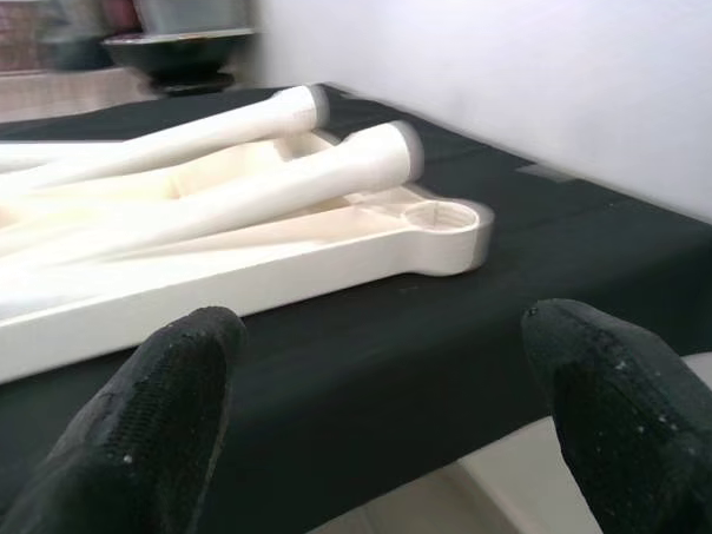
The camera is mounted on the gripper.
[request] What's the distance between point (152, 480) and point (627, 485)? (Unit: mm)
[reply] It comes to 64 mm.
[request] What's the camera depth reading for point (152, 481)? (Unit: mm)
[reply] Maybe 61 mm.
[request] What's farther from the viewpoint: point (178, 323) or point (170, 470)?
[reply] Point (178, 323) is more distant.
[request] depth from camera for point (100, 399)
(Unit: mm)
[reply] About 66 mm from the camera.
[request] If I drew a straight line from point (100, 399) to point (152, 481), how long would it be? (Unit: mm)
[reply] Around 14 mm.
